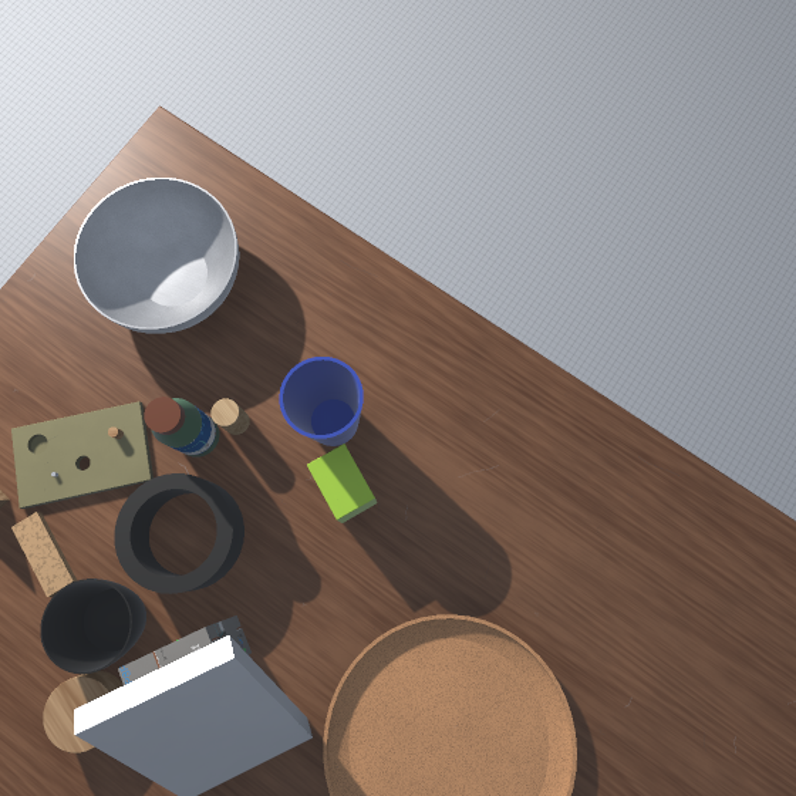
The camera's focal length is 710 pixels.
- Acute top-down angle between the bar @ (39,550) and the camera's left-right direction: 57 degrees
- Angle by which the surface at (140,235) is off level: 35 degrees
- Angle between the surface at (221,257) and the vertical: 54 degrees
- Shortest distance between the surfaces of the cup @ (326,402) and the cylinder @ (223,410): 2.1 in
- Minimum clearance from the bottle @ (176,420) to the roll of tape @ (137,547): 0.8 in
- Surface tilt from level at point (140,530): 90 degrees
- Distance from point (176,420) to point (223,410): 2.6 in
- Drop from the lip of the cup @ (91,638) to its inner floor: 2.3 in
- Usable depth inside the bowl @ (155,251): 2.2 in
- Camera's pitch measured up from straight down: 12 degrees
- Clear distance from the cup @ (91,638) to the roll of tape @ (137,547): 0.4 in
